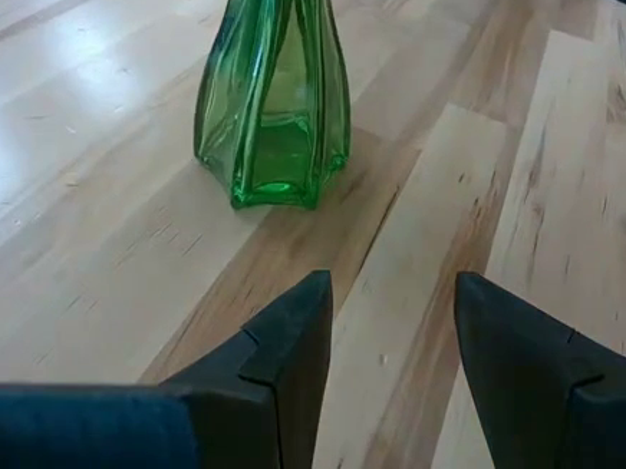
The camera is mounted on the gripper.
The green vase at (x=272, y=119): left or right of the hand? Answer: left
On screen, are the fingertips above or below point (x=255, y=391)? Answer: above
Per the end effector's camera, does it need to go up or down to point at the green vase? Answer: up
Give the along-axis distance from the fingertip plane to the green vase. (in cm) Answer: 7.0cm
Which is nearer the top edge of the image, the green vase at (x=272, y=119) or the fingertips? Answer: the green vase at (x=272, y=119)
